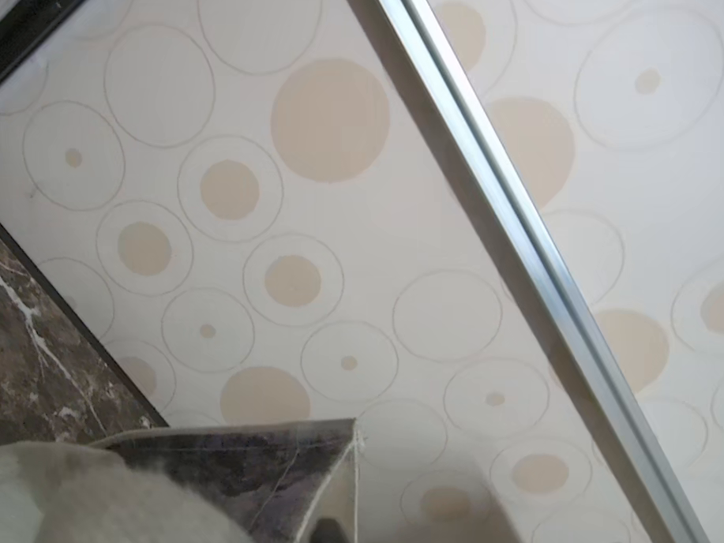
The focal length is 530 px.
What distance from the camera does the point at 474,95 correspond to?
0.448m

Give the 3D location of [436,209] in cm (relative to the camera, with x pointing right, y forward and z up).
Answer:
(6.1, 52.6, 5.5)

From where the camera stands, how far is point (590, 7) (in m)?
0.458

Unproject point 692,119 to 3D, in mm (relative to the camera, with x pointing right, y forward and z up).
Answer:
(255, 503, 117)

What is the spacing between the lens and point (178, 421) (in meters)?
0.615

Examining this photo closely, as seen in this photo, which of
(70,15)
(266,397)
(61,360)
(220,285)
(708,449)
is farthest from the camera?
(708,449)

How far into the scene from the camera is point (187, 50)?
0.438 metres

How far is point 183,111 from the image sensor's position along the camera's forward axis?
1.512ft

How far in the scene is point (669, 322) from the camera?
1.929 ft

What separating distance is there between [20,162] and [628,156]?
0.555m

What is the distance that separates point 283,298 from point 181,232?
125 millimetres

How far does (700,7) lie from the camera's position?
46.5 cm

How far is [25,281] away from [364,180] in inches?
13.45

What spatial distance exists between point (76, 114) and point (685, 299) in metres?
0.590

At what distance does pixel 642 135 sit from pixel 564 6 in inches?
4.85

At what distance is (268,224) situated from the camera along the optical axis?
0.519 metres

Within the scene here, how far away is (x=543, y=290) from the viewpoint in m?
0.528

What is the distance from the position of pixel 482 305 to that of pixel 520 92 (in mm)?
194

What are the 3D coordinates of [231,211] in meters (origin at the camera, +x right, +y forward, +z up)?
(-0.132, 0.509, 0.055)

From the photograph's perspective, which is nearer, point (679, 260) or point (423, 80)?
point (423, 80)

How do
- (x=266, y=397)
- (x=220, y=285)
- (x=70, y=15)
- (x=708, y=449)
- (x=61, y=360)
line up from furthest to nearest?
(x=708, y=449) → (x=266, y=397) → (x=220, y=285) → (x=61, y=360) → (x=70, y=15)
